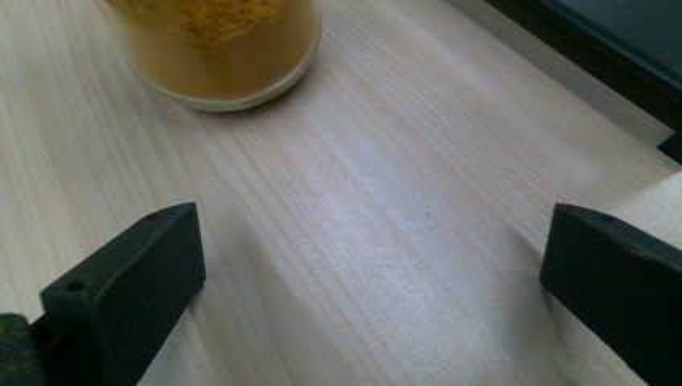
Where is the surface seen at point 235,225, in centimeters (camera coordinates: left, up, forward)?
(3.5, -1.1, 11.6)

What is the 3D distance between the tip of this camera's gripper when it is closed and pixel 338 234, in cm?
1.2

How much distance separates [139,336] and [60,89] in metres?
0.13

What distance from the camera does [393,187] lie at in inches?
4.88

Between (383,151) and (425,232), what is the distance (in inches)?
1.34

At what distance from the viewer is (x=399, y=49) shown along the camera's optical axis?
0.16 meters

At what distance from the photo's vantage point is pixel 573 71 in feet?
0.48

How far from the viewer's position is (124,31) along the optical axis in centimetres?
11.1

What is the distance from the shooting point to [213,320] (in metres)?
0.10

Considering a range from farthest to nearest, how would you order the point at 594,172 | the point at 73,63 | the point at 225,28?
the point at 73,63 > the point at 594,172 > the point at 225,28

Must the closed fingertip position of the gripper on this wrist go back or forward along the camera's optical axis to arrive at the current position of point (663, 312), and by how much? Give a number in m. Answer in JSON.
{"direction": "back", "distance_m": 0.053}

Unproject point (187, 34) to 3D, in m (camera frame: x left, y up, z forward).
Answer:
(0.046, 0.047, 0.104)

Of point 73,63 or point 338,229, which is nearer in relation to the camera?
point 338,229

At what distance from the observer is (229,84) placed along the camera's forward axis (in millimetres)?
121

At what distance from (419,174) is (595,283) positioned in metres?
0.07

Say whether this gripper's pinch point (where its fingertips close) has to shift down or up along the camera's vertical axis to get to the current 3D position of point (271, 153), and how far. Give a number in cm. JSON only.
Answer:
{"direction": "up", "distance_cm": 2.1}

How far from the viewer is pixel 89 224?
0.12m

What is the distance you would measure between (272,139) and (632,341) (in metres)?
0.12

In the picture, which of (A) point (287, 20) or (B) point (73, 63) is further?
(B) point (73, 63)

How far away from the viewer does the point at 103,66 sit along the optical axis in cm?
14.9

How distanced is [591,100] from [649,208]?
4.8 cm

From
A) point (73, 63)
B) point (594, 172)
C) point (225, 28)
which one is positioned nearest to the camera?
point (225, 28)

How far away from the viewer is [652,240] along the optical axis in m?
0.07

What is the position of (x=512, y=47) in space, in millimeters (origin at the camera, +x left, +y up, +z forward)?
(-77, 65, 157)

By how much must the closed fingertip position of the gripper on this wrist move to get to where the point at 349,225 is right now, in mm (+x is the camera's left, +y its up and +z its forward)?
(6, -5, 5)

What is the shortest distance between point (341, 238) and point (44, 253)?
9.5 cm

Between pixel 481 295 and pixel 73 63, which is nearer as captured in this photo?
pixel 481 295
